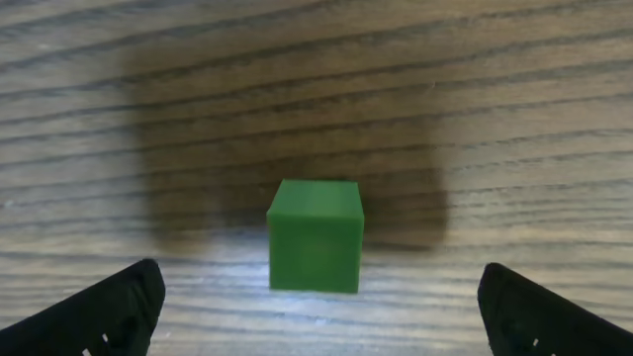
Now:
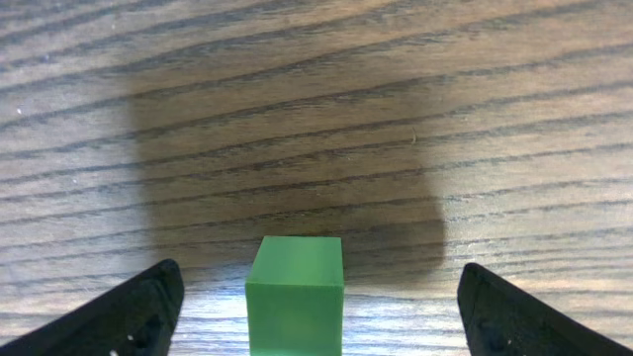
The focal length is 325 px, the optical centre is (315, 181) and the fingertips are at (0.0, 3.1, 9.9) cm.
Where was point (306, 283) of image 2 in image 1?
[327, 215]
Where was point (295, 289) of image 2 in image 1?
[316, 220]
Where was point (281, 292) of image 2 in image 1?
[302, 222]
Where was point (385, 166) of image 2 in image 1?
[404, 111]
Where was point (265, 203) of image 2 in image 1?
[283, 147]
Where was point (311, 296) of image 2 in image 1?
[331, 226]
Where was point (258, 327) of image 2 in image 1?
[278, 258]
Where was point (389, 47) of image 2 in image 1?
out of view
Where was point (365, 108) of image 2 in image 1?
[388, 50]
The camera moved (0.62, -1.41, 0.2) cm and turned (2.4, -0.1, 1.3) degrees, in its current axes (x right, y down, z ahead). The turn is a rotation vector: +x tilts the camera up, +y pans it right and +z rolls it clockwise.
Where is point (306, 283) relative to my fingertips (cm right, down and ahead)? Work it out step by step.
In image 1: (327, 215)
Lens distortion: small
Corrected for the turn = (327, 215) rotated by (-2.4, 0.1, -1.3) degrees = (329, 229)
Disparity in y = 229 - 283 = -54 px
Pixels from centre = 229 - 181 = 48 px
Depth = (focal length × move down - pixels from centre × move ahead) / disparity = (325 × (-1.41) - 48 × 0.2) / (-54) = (-458.25 - 9.6) / (-54) = -467.85 / (-54) = 8.7 cm
Right of the camera = (x - centre x) × depth / focal length = (306 - 315) × 8.7 / 325 = -0.2 cm
Down from the camera = (y - centre y) × depth / focal length = (283 - 181) × 8.7 / 325 = 2.7 cm
Offset = (right, down, depth) - fingertips = (-0.2, 2.7, 8.7) - (0.0, 3.1, 9.9) = (-0.2, -0.4, -1.2) cm
Between the fingers? yes
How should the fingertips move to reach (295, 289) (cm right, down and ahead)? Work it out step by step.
In image 1: (316, 220)
Lens distortion: small
Corrected for the turn = (316, 220) rotated by (-2.4, 0.1, -1.3) degrees = (318, 234)
Disparity in y = 234 - 289 = -55 px
Pixels from centre = 234 - 181 = 53 px
Depth = (focal length × move down - pixels from centre × move ahead) / disparity = (325 × (-1.41) - 53 × 0.2) / (-55) = (-458.25 - 10.6) / (-55) = -468.85 / (-55) = 8.5 cm
Right of the camera = (x - centre x) × depth / focal length = (295 - 315) × 8.5 / 325 = -0.5 cm
Down from the camera = (y - centre y) × depth / focal length = (289 - 181) × 8.5 / 325 = 2.8 cm
Offset = (right, down, depth) - fingertips = (-0.5, 2.8, 8.5) - (0.0, 3.1, 9.9) = (-0.5, -0.3, -1.4) cm
Between the fingers? yes
